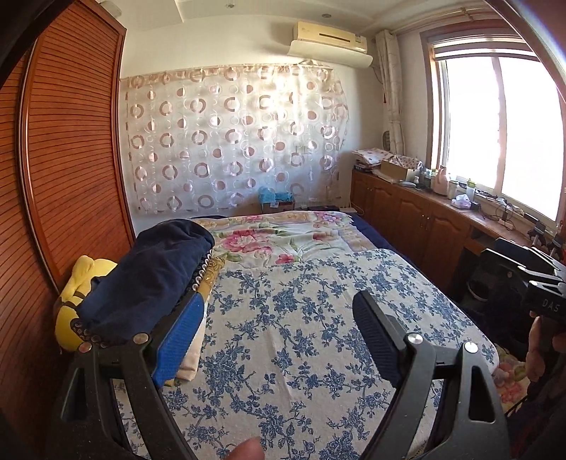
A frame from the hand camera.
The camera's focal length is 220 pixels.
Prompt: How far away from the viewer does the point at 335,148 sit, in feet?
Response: 6.7 ft

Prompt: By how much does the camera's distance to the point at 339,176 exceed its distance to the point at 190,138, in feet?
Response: 1.5 ft

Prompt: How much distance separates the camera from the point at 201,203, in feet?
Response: 6.7 ft

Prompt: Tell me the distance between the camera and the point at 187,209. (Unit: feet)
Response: 6.6 ft

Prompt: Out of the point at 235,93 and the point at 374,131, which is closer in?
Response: The point at 235,93

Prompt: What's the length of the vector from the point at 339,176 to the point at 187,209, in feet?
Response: 5.3 ft

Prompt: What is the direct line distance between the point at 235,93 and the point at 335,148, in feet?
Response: 3.7 ft

